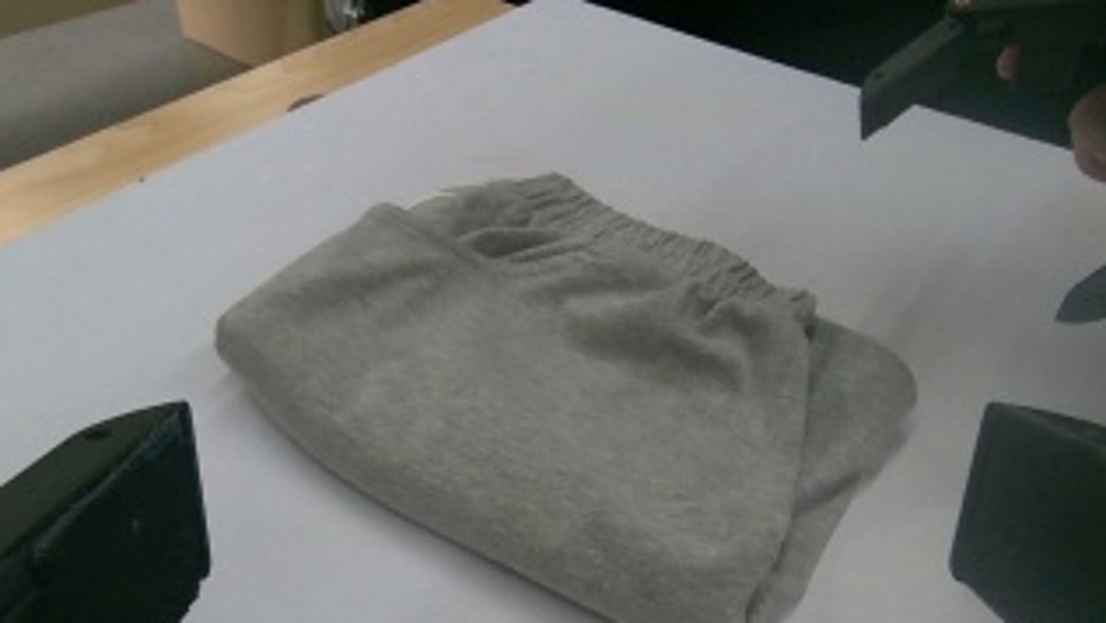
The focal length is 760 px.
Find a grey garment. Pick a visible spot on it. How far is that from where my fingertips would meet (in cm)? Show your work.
Where the fingertips would meet: pixel (565, 430), depth ≈ 11.2 cm
Grey garment: pixel (551, 372), depth ≈ 29.7 cm
Forward = object depth - fingertip depth = 29.7 - 11.2 = 18.5 cm
Right of the fingertips ≈ 1.1 cm
Down from the fingertips ≈ -1.9 cm
Total distance = √(forward² + right² + down²) = √(18.5² + 1.1² + (-1.9)²) = 18.6 cm
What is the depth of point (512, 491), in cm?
24.5
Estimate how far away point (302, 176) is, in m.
0.420
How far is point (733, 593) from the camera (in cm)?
22.4
